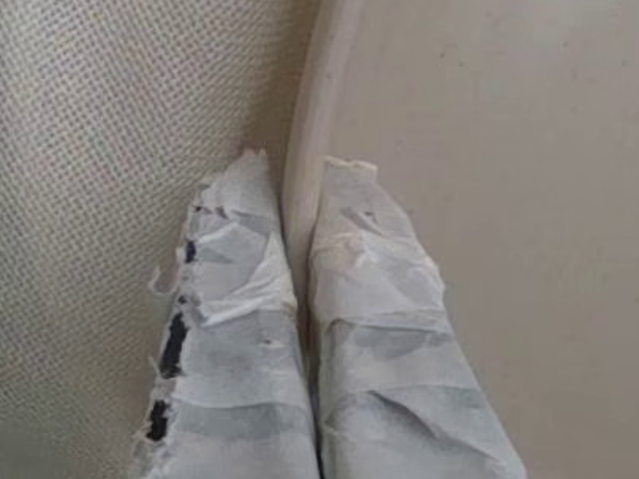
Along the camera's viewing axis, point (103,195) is 12.5 centimeters out.
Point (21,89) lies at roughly 11.5 centimeters from the camera.
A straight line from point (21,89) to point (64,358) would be 3.8 centimeters long.
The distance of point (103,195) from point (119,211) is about 0.3 centimeters.
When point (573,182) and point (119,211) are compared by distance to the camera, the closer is point (119,211).
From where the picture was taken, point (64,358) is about 13.3 centimeters away.
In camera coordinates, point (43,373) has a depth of 13.4 centimeters.
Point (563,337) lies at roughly 18.4 centimeters from the camera.
